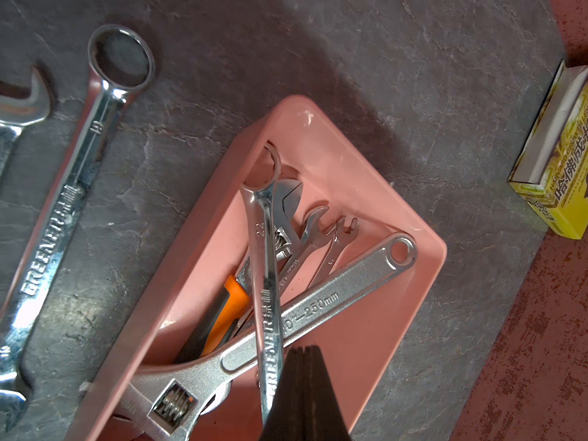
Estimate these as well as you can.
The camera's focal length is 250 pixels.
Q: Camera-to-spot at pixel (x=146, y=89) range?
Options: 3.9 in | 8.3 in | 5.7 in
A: 5.7 in
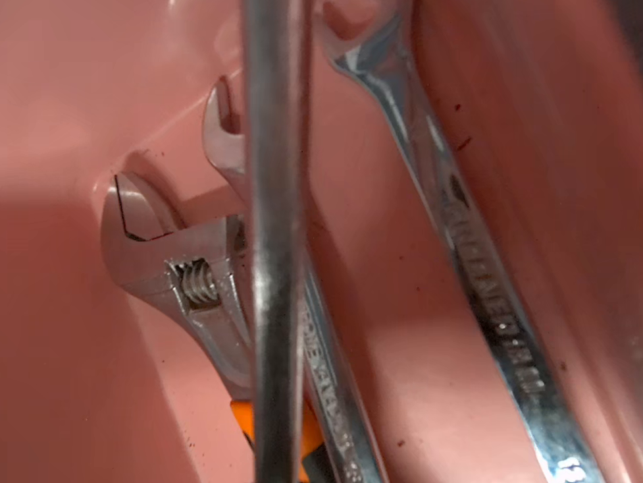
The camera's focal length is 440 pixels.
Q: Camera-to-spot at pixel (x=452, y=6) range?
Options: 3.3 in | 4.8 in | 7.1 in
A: 4.8 in
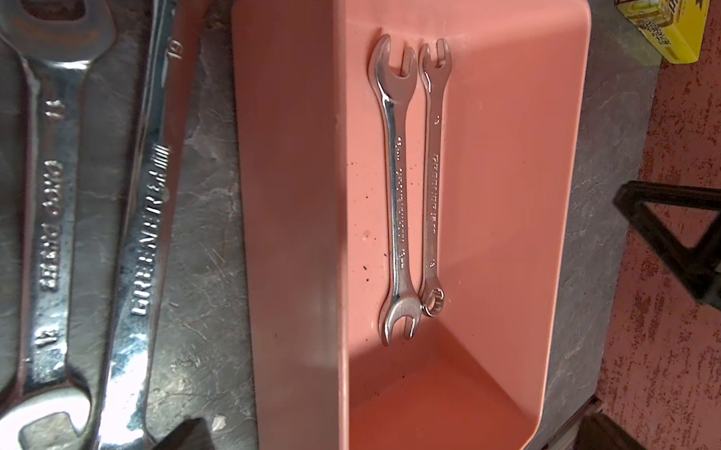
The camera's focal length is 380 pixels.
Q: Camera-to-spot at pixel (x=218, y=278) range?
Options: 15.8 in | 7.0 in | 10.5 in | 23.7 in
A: 7.0 in
